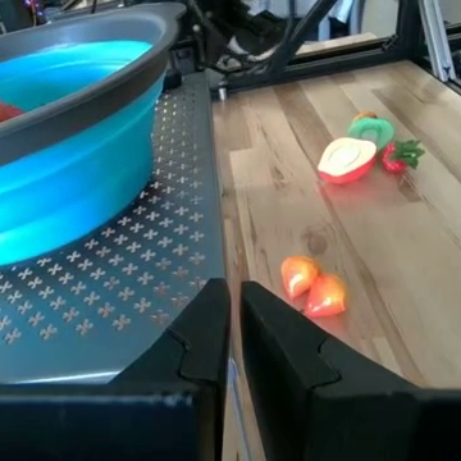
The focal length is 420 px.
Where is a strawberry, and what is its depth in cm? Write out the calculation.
Position in the image: (401, 153)
Edge pixels: (383, 158), (420, 155)
Size in pixels = √((420 - 383)² + (158 - 155)²) = 37 px
Real size ≈ 3.7 cm
Depth = focal length × real size / size in pixels = 420 × 3.7 / 37 = 42.0 cm
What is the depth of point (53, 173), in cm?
16.6
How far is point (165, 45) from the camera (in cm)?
17.7
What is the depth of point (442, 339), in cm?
28.5
